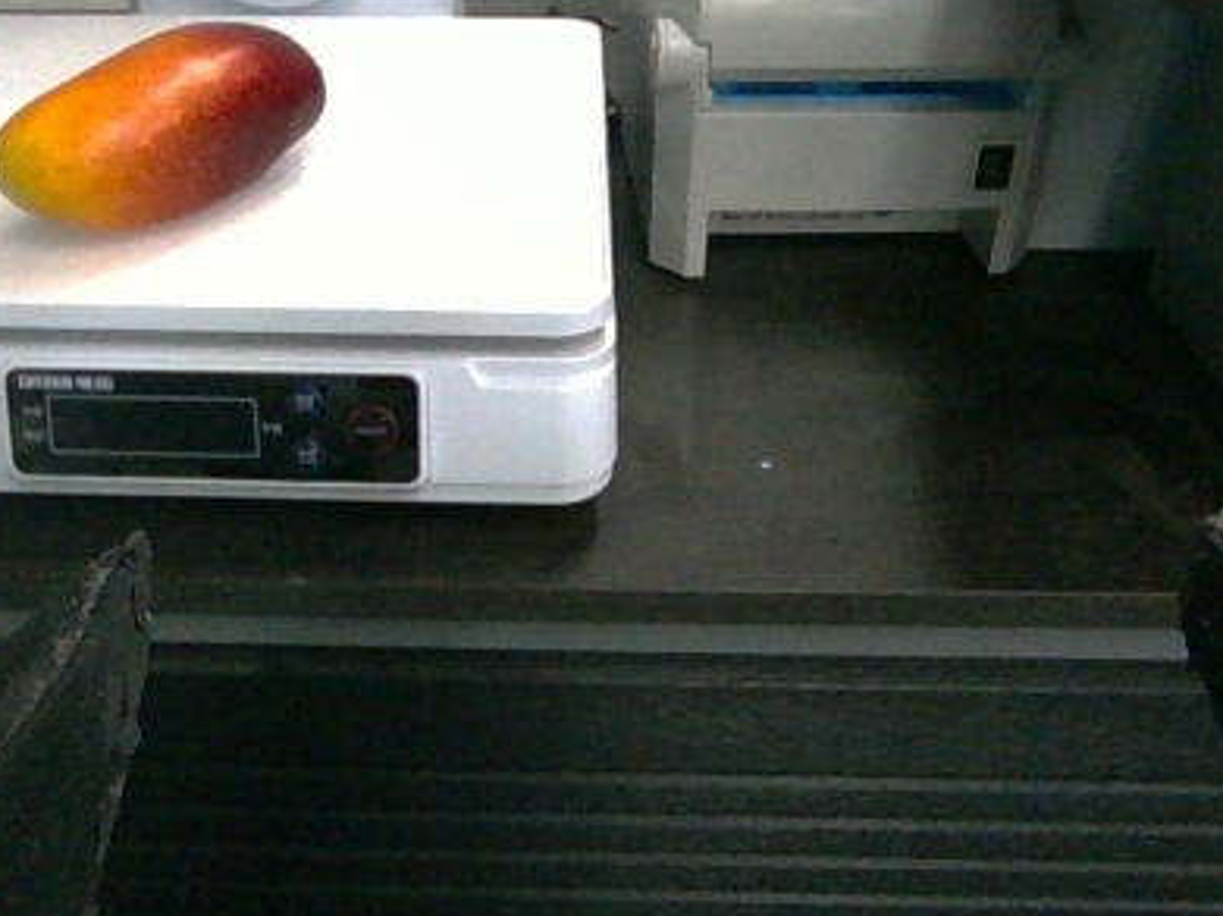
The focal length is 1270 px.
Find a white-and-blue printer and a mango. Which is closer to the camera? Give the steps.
White-and-blue printer: pixel (841, 1), depth ≈ 51.2 cm
Mango: pixel (186, 114), depth ≈ 40.9 cm
Depths: 40.9 < 51.2
Answer: mango
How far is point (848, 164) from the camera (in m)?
0.55
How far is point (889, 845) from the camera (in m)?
0.46
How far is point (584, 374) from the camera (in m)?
0.40
